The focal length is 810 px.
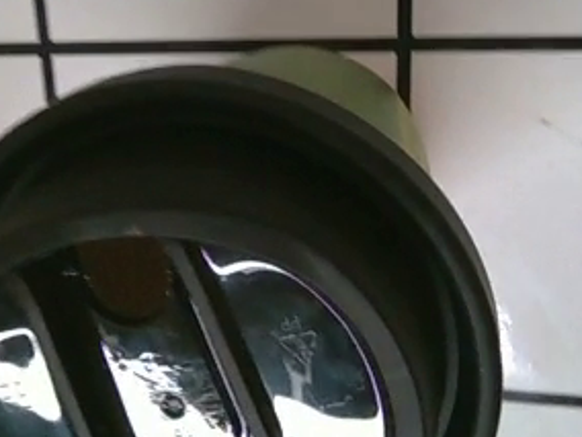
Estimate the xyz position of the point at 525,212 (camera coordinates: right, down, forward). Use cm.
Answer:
(6.1, -0.2, 21.7)

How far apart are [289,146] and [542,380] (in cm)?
15.6

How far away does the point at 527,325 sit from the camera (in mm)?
229

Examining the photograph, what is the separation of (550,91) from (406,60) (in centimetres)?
3.6

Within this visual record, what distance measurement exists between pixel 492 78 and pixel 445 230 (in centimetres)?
11.1

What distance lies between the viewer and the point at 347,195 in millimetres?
104

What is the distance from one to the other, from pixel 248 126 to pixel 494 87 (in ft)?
0.39

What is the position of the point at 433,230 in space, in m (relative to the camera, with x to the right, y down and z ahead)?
(0.018, 0.001, 0.105)

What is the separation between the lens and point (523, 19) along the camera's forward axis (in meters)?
0.20

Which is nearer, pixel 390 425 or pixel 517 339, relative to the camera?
pixel 390 425

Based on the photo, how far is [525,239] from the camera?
0.721ft

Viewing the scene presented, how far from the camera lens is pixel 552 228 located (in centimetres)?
21.7

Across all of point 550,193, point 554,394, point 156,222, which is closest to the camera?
point 156,222

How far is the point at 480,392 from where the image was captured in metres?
0.11

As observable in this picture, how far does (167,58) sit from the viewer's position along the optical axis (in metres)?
0.22

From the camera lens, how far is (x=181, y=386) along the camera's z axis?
11.0 cm

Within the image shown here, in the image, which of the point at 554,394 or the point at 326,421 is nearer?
the point at 326,421

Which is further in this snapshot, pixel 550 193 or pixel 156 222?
pixel 550 193

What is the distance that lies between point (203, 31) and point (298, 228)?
131 millimetres

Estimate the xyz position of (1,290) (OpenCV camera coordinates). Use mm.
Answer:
(-38, 9, 105)

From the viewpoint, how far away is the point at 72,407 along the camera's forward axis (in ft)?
0.37

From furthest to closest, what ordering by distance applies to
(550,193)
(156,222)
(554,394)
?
(554,394) > (550,193) > (156,222)

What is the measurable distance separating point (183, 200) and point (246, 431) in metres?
0.04
